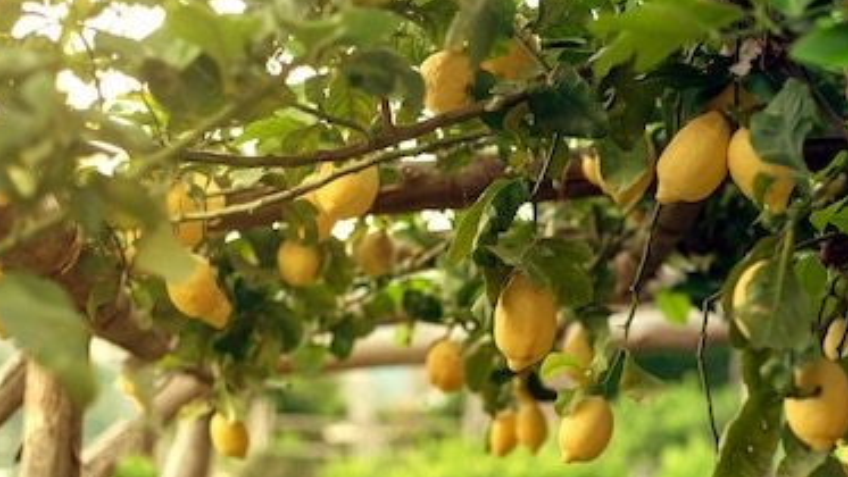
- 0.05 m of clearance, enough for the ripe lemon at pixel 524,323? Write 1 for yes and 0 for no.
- 0
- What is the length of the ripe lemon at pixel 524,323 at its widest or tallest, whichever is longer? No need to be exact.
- 0.1 m.
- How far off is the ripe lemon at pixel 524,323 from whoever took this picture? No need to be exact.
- 2.1 m.
